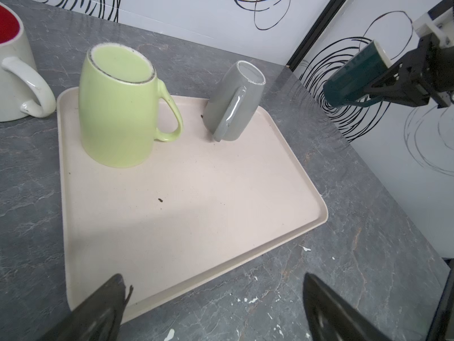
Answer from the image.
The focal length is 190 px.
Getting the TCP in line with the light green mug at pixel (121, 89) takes eight centimetres left and seven centimetres up.
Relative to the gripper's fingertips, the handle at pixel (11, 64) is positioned eighteen centimetres left, nine centimetres up and thirteen centimetres forward.
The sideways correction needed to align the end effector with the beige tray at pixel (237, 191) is three centimetres right.
